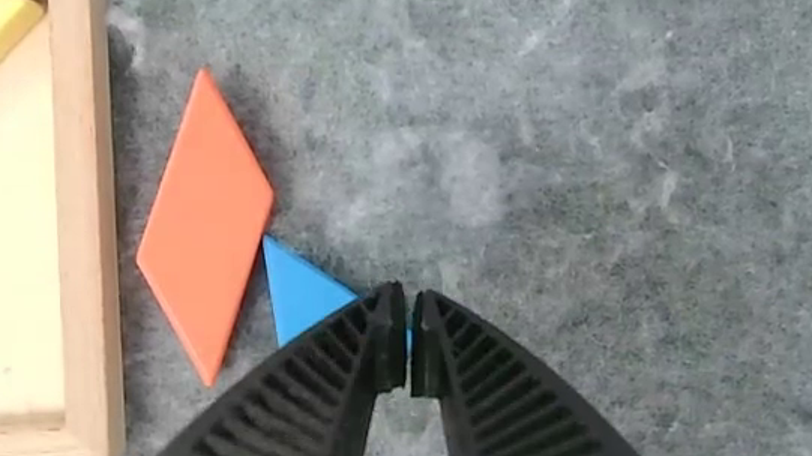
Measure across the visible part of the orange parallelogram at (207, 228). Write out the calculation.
True size: about 2.6 cm
Opposite edges: (150, 209), (258, 245)
Apparent size = sqrt((258 - 150)^2 + (245 - 209)^2) = 114 px
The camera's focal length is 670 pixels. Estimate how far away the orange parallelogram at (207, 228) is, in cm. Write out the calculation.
Distance = focal length * true size / apparent size = 670 * 2.6 / 114 = 15.3 cm
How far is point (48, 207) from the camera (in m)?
0.161
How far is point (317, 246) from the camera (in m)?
0.170
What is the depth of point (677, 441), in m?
0.173
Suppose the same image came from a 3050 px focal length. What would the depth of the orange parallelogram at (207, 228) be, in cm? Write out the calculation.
Distance = focal length * true size / apparent size = 3050 * 2.6 / 114 = 69.6 cm
